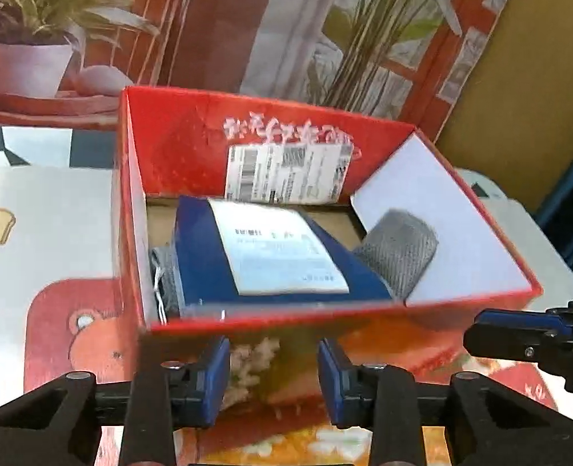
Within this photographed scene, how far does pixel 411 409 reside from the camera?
0.257 feet

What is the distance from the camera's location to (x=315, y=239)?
359 mm

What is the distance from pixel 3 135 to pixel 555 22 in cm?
89.6

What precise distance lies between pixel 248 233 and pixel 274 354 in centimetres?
14.0

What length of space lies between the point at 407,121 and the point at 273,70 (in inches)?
10.74

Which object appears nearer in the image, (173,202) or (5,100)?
(173,202)

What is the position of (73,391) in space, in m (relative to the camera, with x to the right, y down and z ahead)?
(-0.046, 0.034, 0.079)

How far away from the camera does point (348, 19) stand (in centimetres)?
58.2

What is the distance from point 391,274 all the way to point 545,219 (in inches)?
23.99

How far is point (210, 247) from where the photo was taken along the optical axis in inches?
11.78

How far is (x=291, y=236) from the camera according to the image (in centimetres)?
34.7

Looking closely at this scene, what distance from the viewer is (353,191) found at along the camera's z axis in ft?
1.55

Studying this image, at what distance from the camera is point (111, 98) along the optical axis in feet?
1.84

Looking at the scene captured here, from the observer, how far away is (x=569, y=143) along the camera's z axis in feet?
2.34

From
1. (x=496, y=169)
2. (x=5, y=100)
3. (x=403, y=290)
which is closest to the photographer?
(x=403, y=290)

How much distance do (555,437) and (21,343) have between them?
0.989ft

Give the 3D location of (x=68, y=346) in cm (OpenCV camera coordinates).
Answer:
(-15.2, 7.8, 25.9)

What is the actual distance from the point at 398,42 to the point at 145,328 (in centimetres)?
63.3

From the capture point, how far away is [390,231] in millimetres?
380

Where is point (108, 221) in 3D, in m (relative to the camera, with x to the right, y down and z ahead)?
(-0.162, -0.011, 0.363)

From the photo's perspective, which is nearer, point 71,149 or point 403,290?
point 403,290

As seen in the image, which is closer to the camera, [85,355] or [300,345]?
[300,345]

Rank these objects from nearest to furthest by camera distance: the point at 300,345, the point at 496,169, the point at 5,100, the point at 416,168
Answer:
the point at 300,345
the point at 416,168
the point at 5,100
the point at 496,169
